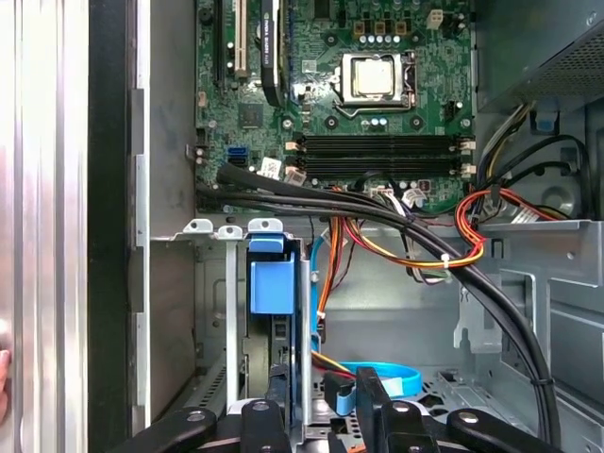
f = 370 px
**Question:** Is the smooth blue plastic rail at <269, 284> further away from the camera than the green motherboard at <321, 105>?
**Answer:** No.

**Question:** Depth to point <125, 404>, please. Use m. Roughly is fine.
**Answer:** Approximately 0.17 meters.

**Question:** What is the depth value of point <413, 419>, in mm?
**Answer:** Depth: 103 millimeters.

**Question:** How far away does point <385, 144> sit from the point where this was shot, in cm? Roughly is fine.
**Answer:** Maybe 32 centimeters.

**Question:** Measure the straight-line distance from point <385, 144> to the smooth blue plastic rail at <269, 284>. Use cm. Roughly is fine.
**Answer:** I'd say 19 centimeters.

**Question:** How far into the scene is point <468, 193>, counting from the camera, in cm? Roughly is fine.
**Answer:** Its depth is about 32 centimeters.

